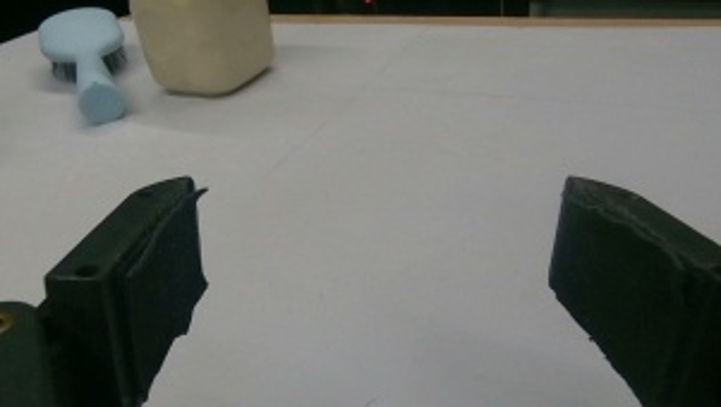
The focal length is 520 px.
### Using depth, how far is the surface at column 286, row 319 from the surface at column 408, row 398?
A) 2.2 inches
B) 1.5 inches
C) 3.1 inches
A

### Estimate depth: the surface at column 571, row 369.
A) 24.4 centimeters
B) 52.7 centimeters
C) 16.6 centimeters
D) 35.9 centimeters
C

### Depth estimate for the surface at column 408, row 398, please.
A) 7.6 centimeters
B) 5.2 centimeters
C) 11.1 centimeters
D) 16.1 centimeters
D

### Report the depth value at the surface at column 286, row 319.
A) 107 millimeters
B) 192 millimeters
B

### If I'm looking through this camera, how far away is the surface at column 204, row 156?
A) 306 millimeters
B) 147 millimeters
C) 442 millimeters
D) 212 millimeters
A

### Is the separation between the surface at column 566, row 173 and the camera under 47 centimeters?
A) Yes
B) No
A

